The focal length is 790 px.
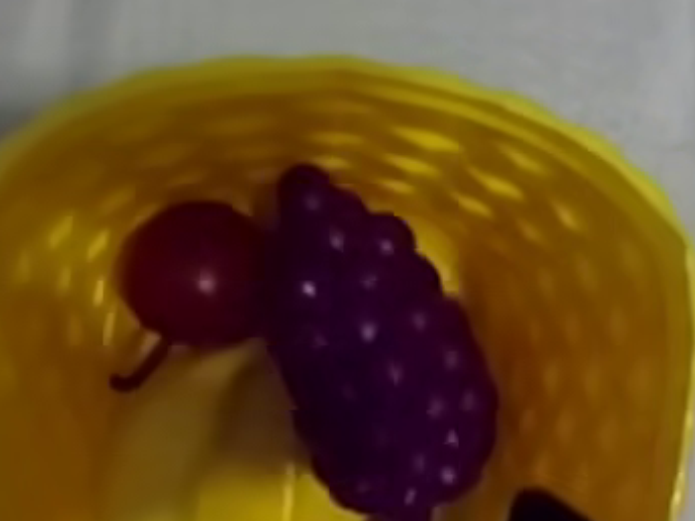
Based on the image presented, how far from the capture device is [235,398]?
10.55 inches

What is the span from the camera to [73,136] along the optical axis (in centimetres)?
19.0

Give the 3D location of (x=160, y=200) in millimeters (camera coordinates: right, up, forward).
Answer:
(-60, 19, 247)

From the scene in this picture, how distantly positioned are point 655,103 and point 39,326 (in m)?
0.247

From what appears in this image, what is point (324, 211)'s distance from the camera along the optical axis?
23.8cm

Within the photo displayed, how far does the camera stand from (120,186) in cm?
22.6

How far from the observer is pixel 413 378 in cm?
23.9

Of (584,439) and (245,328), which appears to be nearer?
(584,439)

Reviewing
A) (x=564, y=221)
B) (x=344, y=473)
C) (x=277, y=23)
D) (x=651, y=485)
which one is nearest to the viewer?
(x=651, y=485)

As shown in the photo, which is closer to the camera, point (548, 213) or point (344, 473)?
point (548, 213)

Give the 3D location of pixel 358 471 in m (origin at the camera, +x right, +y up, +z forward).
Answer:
(0.004, -0.065, 0.237)

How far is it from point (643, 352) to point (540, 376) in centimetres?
5.1

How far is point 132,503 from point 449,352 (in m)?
0.122

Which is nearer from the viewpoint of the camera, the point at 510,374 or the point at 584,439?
the point at 584,439

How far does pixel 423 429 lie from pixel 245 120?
108 mm

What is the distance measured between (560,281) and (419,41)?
12.1 cm

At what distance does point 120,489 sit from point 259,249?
0.324 ft

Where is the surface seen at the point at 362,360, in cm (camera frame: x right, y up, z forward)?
(0.5, -3.0, 23.6)

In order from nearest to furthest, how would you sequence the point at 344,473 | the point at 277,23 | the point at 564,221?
the point at 564,221, the point at 344,473, the point at 277,23

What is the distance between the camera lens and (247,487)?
0.266 meters

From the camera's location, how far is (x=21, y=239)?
0.199 m

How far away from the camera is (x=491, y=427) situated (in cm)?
24.9

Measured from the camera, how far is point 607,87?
299 mm
